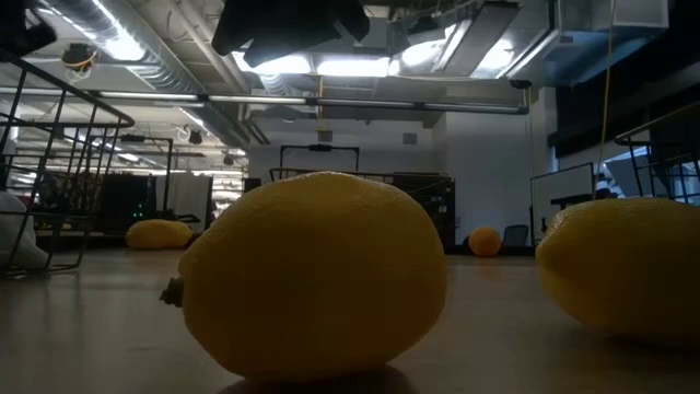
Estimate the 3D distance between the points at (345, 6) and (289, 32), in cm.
6.5
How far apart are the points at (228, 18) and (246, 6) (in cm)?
1.7
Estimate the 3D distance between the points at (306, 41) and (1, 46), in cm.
28.9
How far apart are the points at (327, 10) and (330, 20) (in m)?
0.015
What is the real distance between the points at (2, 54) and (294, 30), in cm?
27.4
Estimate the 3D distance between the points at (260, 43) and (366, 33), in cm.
9.8
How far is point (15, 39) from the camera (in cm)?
32.0
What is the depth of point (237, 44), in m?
0.248
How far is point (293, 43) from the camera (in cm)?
28.1
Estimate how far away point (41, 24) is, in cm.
31.5
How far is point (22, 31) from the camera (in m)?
0.327
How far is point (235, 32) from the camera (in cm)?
23.9
